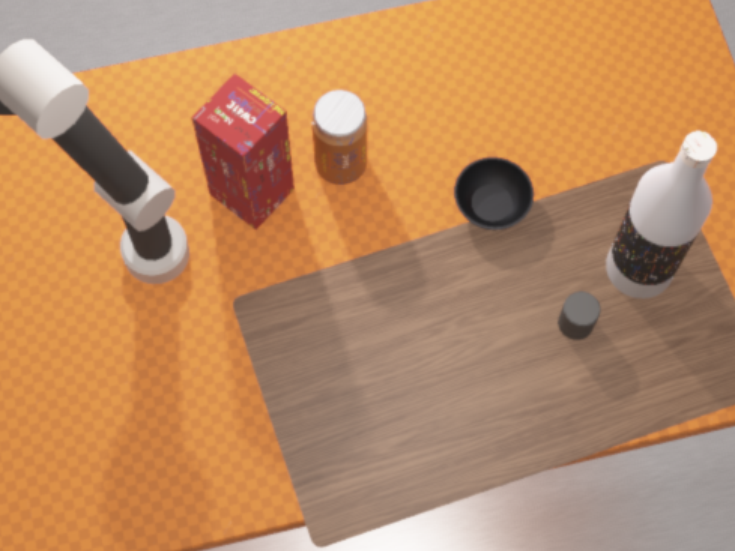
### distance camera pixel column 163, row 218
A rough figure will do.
148 cm

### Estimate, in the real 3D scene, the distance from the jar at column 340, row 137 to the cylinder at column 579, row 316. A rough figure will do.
32 cm

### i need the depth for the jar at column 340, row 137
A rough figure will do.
150 cm

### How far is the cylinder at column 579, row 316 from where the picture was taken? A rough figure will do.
150 cm

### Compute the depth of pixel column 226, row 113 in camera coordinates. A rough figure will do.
143 cm

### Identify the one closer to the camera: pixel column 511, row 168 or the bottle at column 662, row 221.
the bottle at column 662, row 221

